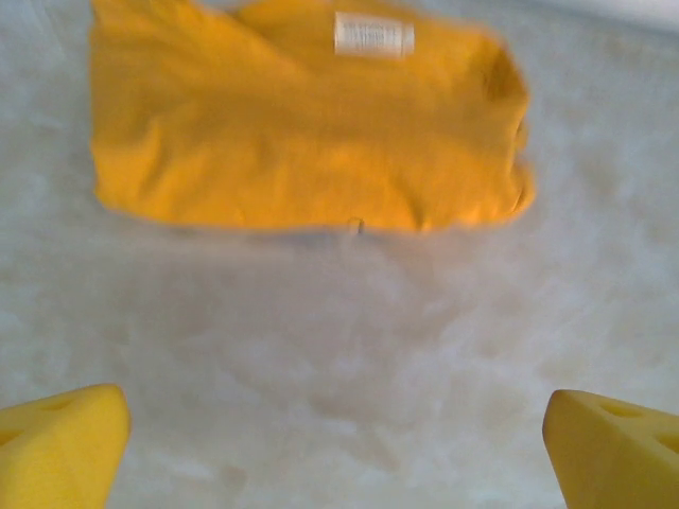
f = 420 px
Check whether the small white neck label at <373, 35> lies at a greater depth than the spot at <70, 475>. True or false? true
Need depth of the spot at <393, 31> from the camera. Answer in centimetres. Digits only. 24.1
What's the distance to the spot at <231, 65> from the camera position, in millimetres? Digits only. 227
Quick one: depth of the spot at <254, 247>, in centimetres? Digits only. 23.8
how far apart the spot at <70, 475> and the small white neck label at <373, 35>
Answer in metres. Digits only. 0.246
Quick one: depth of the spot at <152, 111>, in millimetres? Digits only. 206
